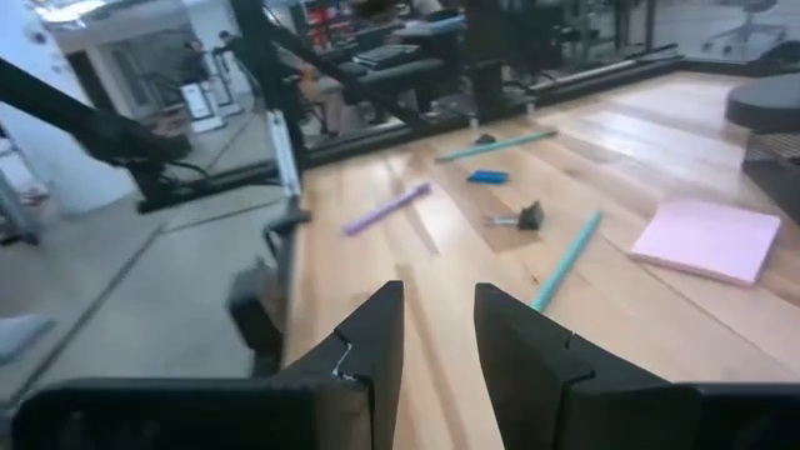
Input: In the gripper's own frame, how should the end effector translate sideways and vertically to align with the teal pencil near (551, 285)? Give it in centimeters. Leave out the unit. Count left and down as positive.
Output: -10.3, 9.2
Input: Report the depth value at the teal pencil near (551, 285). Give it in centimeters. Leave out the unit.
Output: 30.4
